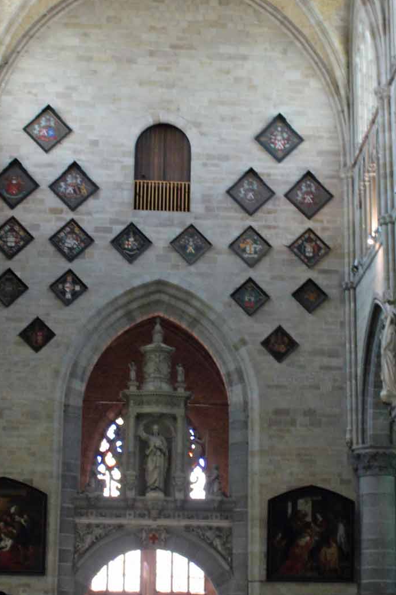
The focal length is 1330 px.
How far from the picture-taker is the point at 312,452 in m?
32.9

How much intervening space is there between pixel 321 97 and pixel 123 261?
711 cm

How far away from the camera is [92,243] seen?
33.8m

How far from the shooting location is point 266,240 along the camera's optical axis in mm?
34177

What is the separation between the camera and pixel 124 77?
3533 centimetres

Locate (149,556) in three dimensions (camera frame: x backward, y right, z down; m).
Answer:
(-37.94, -1.40, 7.41)

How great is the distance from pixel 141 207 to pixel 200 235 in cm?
172

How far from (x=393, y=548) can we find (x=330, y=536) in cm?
153

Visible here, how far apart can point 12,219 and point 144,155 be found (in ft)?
13.0

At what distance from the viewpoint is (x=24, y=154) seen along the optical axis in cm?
3425

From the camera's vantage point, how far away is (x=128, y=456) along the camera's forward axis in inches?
1338

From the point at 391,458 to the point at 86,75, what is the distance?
12829 millimetres

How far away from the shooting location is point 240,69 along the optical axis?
3566cm

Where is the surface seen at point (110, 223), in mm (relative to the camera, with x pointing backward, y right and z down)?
(-34064, -2258, -1905)

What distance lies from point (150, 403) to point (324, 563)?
611 centimetres

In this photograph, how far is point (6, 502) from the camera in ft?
104

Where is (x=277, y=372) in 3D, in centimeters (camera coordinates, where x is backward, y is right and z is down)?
(-3331, 199, 188)

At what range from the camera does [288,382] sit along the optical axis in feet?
109
